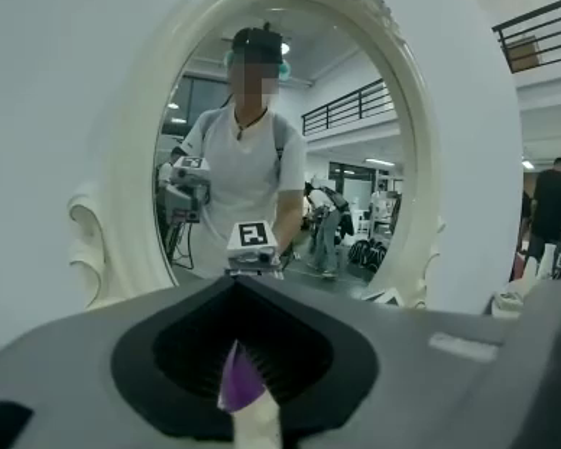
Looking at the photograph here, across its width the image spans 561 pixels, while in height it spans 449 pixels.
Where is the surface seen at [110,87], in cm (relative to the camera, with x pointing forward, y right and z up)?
(15.4, -17.7, 14.0)

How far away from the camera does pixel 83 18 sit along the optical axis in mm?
110

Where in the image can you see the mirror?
(259, 154)

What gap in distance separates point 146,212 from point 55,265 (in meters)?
0.134

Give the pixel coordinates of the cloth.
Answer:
[240,377]

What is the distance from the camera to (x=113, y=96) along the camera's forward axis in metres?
0.158

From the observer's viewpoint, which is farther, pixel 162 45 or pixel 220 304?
pixel 162 45

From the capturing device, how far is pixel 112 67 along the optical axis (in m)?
0.148

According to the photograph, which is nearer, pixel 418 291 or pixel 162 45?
pixel 162 45

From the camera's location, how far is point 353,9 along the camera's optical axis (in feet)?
0.862

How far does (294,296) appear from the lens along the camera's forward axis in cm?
9.8

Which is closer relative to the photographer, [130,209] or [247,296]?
[247,296]

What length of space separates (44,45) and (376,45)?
1.720ft

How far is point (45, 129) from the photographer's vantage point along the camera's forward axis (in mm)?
132

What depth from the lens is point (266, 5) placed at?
0.220 m

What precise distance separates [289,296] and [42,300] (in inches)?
11.87

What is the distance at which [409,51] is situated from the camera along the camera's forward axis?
31.5cm

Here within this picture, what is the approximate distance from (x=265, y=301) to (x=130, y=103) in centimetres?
22.4

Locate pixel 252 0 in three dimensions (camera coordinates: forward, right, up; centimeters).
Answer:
(19.8, -2.1, 29.7)
